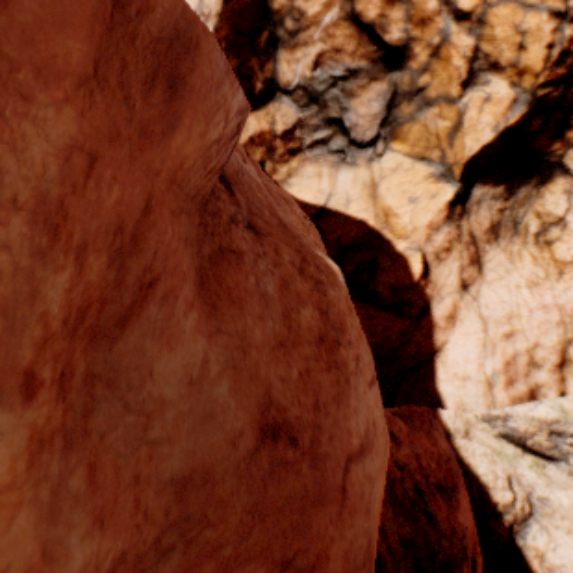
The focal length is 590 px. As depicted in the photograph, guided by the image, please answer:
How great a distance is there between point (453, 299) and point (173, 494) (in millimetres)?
16947

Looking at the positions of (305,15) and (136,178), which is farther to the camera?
(305,15)

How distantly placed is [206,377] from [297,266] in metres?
2.18

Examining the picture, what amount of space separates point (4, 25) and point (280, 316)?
3.58 meters

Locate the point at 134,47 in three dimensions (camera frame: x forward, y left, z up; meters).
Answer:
(2.52, 0.70, 1.10)

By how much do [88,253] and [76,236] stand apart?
0.18 meters

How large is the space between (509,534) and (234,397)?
16.2 metres

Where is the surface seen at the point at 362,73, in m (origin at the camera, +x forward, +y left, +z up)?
(20.01, -2.56, 7.43)

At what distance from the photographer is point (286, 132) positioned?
21.3 metres

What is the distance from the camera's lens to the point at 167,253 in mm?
3300

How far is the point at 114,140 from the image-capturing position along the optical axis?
8.15 feet

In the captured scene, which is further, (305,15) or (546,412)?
(305,15)

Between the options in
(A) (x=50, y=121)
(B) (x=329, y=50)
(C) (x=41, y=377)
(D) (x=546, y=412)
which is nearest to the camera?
(A) (x=50, y=121)

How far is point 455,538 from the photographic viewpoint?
46.5ft

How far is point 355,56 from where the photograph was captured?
64.8 feet

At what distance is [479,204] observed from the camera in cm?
2015

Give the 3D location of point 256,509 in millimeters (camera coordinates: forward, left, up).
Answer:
(4062, 224, -1378)

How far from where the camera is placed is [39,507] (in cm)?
242

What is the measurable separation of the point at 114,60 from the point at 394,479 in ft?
44.3

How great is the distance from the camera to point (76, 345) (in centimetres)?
267

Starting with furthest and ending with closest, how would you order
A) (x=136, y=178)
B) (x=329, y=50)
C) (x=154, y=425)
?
(x=329, y=50)
(x=154, y=425)
(x=136, y=178)

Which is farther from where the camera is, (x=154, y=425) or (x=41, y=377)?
(x=154, y=425)

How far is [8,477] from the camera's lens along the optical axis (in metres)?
2.11
